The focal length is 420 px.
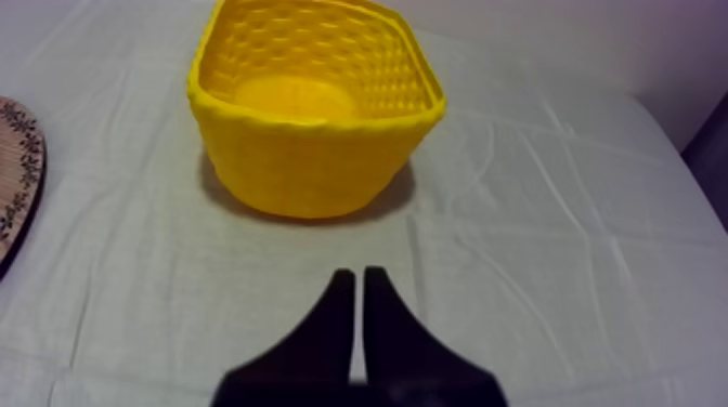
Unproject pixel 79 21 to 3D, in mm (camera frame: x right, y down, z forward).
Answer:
(-419, -261, 445)

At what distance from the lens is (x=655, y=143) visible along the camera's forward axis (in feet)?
1.992

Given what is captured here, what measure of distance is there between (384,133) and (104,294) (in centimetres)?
21.8

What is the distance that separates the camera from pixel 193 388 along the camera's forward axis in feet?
0.720

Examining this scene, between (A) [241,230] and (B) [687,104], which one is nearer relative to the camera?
(A) [241,230]

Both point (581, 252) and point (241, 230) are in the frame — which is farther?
point (581, 252)

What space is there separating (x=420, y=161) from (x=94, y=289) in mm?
307

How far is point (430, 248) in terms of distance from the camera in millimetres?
337

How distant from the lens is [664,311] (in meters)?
0.355

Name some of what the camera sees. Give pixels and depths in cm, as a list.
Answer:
- yellow basket [314, 162]: 26.3 cm

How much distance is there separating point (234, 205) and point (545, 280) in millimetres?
269

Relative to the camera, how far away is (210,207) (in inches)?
12.21

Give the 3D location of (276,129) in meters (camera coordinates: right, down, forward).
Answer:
(-0.057, -0.043, 0.235)

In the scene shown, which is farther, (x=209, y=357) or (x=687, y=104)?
(x=687, y=104)

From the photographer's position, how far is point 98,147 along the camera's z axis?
1.044 ft

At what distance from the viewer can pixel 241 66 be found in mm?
391

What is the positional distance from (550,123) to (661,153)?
25.3cm

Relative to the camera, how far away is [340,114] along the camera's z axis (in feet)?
1.370
